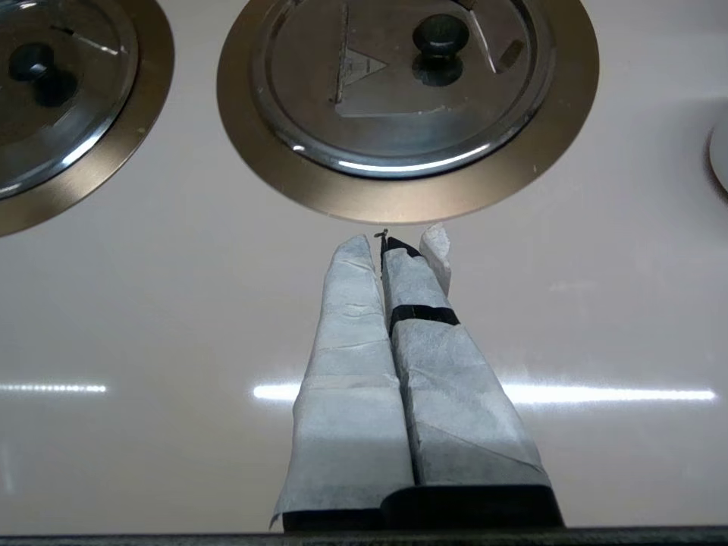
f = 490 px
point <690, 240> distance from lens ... 32.6 centimetres
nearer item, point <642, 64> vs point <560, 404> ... point <560, 404>
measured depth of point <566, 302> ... 31.7 centimetres
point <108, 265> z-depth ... 34.0 centimetres
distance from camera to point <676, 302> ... 31.3 centimetres
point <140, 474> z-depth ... 29.2 centimetres
